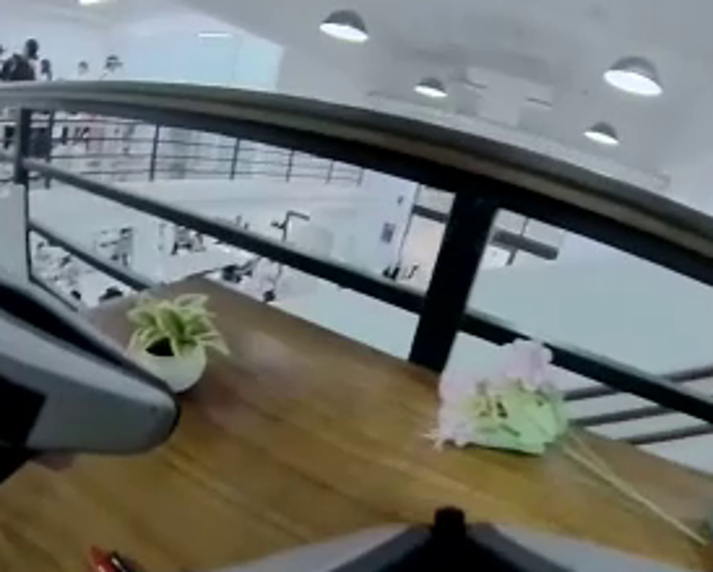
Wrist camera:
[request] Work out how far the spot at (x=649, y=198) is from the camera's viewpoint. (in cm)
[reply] ~36.7 centimetres
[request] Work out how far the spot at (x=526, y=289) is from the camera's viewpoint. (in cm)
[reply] ~185.4 centimetres
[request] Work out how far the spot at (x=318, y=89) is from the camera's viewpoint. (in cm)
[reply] ~514.4 centimetres
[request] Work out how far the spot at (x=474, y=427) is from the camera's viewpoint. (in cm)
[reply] ~32.5 centimetres
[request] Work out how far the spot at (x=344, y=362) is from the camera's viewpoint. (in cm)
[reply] ~46.5 centimetres
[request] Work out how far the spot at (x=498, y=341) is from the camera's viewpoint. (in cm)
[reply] ~51.6 centimetres
